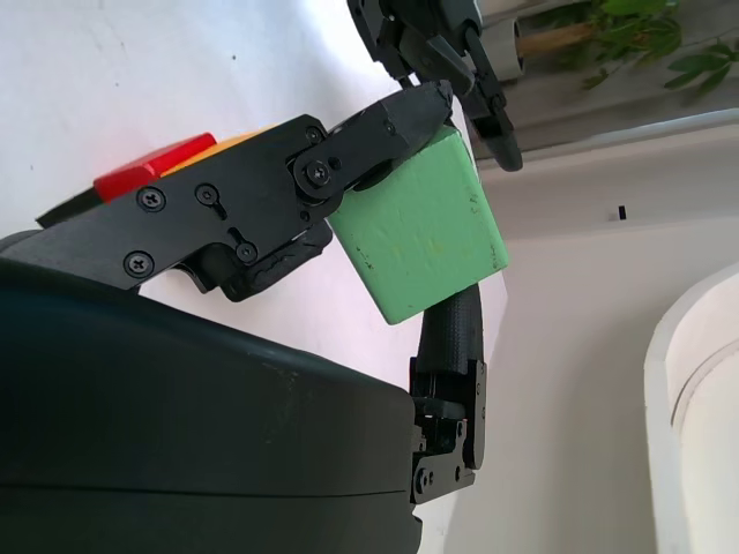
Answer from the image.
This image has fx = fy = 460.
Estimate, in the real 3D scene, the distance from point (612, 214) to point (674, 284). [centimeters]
27.7 cm.
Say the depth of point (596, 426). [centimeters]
70.6 cm.
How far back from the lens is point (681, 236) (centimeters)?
97.6 cm.
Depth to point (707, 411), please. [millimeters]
746 mm.
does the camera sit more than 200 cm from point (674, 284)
No.
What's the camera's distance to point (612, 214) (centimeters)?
109.9 cm.
